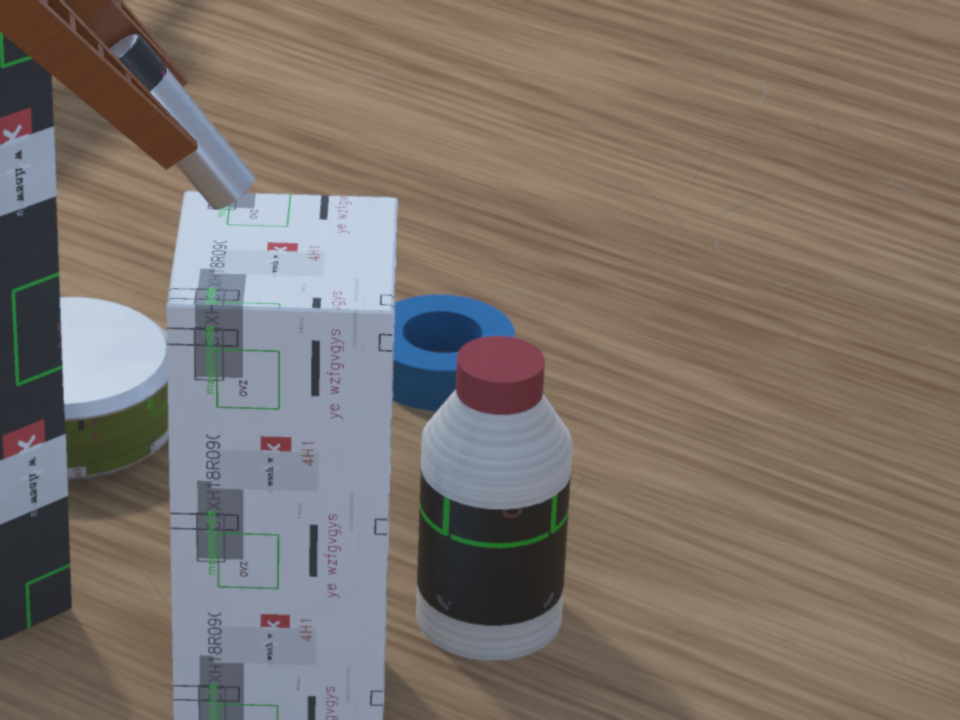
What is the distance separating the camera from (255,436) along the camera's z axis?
38.75 inches

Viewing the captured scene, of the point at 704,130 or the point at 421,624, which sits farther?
the point at 704,130

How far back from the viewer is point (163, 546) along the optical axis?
1.173m

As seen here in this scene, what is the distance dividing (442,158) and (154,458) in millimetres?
270

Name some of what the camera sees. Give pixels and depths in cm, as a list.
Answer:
- box [281,455]: 98.8 cm
- battery [212,151]: 83.7 cm

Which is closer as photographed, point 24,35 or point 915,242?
point 24,35

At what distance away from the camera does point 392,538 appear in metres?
1.183

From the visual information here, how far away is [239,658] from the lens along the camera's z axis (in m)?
1.030

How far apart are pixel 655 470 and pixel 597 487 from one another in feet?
0.086

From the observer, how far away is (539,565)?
110.7 cm

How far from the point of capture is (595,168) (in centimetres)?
143.1

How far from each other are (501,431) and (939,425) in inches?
9.85

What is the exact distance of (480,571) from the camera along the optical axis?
1102mm

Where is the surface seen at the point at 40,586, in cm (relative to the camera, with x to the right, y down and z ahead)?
(-15.4, 7.9, 112.2)

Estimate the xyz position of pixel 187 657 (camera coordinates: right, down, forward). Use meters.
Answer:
(-0.094, 0.096, 1.029)

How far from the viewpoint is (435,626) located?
1.125 meters

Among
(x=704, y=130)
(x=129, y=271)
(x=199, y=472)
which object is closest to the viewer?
(x=199, y=472)

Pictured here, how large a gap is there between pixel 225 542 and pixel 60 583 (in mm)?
142
